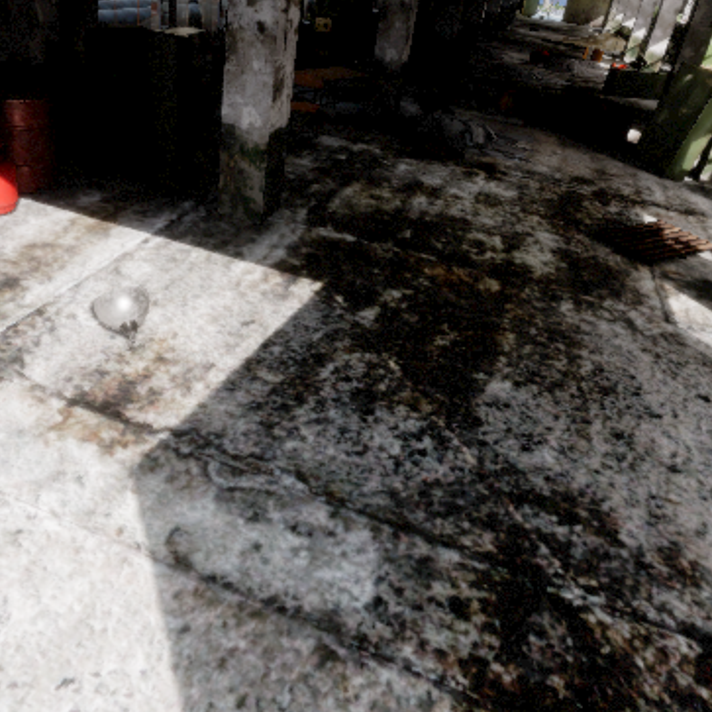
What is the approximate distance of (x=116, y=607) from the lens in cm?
309

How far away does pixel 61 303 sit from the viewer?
498 cm

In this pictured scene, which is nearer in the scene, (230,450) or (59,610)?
(59,610)

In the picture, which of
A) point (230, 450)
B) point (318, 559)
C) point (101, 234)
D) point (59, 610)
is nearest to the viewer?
point (59, 610)

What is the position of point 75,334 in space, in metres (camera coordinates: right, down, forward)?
(-2.14, -0.18, 4.68)

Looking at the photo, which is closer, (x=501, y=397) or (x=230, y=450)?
(x=230, y=450)

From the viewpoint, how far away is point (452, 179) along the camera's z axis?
904 centimetres

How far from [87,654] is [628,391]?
4.19m

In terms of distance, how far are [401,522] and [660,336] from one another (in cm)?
361

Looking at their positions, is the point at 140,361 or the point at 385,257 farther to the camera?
the point at 385,257

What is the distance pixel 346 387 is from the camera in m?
4.69

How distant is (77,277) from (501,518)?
12.9 feet

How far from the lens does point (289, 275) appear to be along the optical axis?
593 cm

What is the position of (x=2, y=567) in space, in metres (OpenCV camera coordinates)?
(-1.72, 1.00, 3.14)

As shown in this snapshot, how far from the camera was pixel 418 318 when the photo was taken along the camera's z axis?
5.64m

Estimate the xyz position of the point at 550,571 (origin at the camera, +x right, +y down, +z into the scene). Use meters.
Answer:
(1.04, 1.13, 3.68)

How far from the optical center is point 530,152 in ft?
35.8

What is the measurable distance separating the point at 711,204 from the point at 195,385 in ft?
29.1

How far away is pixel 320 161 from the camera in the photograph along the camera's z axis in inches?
349

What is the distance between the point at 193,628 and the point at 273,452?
47.0 inches

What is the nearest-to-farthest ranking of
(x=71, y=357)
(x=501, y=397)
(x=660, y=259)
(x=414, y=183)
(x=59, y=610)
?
1. (x=59, y=610)
2. (x=71, y=357)
3. (x=501, y=397)
4. (x=660, y=259)
5. (x=414, y=183)

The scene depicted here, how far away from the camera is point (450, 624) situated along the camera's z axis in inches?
131

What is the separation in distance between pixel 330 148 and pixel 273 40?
384 cm
